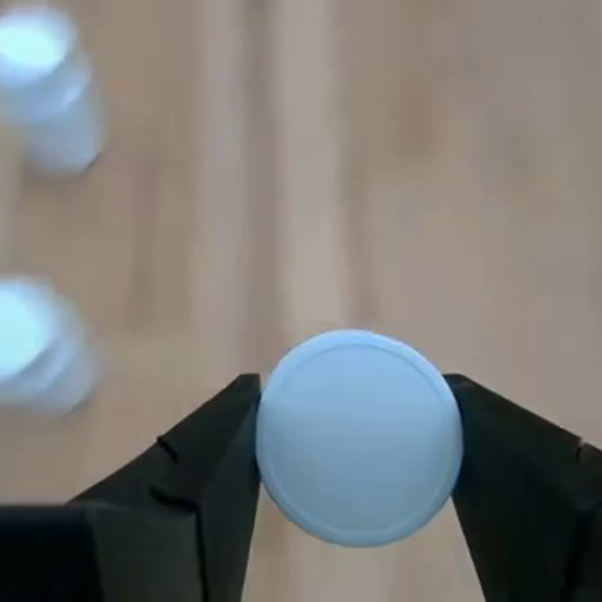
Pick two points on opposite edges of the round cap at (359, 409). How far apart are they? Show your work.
Physical size ~ 3.4 cm
Edges: (359, 331), (359, 544)
Size in the image = 544 - 331 = 213 px
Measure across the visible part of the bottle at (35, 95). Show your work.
Physical size ~ 4.6 cm
Edges: (2, 114), (90, 67)
Size in the image = sqrt((90 - 2)**2 + (114 - 67)**2) = 100 px
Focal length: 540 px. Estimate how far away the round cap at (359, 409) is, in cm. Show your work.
Depth = focal length * physical size / size in the image = 540 * 3.4 / 213 = 8.6 cm
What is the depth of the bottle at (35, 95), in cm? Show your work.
Depth = focal length * physical size / size in the image = 540 * 4.6 / 100 = 24.8 cm
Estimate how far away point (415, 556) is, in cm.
24.8
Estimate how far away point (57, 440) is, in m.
0.243
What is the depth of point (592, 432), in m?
0.281
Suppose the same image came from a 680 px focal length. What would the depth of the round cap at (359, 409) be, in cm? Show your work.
Depth = focal length * physical size / size in the image = 680 * 3.4 / 213 = 10.9 cm
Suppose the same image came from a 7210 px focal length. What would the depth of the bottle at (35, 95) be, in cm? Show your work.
Depth = focal length * physical size / size in the image = 7210 * 4.6 / 100 = 331.7 cm
